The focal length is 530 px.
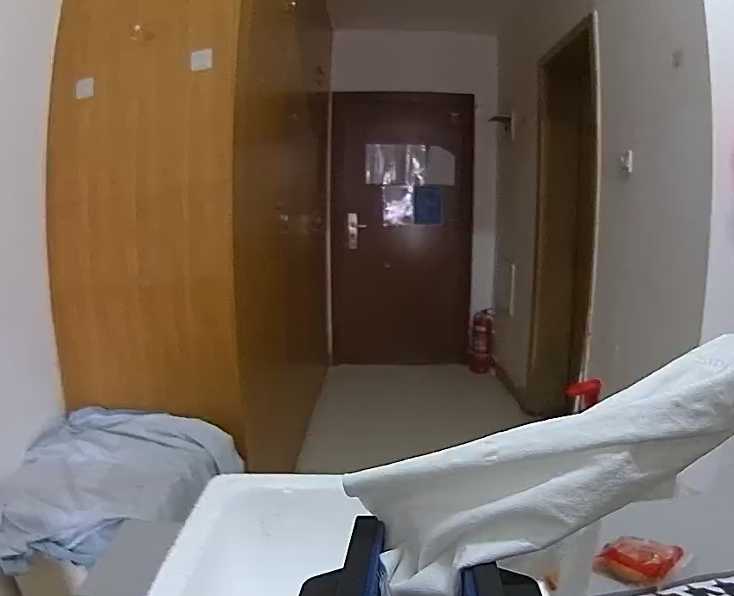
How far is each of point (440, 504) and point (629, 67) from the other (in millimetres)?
2025

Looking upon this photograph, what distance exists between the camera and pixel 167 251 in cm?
137.7

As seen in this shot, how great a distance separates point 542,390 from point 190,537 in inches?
112.76

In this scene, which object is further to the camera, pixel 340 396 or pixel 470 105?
pixel 470 105

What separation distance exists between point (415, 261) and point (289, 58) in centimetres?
209.7

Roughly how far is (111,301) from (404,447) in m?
1.605

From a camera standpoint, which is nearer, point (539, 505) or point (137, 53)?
point (539, 505)

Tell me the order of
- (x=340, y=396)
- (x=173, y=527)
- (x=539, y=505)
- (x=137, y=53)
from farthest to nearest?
(x=340, y=396) > (x=137, y=53) > (x=173, y=527) > (x=539, y=505)

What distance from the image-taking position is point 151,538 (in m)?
0.504

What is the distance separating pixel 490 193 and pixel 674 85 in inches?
96.97

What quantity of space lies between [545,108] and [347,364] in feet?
7.613

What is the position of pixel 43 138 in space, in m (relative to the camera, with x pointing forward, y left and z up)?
(1.310, 0.946, 0.506)

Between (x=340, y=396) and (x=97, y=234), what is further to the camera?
(x=340, y=396)

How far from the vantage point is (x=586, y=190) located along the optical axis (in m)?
2.271

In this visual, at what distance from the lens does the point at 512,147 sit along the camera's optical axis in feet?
10.970

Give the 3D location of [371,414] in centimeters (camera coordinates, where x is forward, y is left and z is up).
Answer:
(296.8, -2.2, -65.7)

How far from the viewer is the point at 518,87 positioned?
315.0 centimetres

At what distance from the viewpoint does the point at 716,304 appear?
1.246m

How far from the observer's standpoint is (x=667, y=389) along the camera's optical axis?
0.099 metres

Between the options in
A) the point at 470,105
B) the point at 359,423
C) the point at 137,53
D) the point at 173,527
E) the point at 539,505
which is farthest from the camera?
the point at 470,105

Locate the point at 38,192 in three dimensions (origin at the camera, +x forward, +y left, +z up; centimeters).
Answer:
(131.4, 94.8, 34.5)

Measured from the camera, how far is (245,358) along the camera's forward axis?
1.503 meters

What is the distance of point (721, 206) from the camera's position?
1210 mm
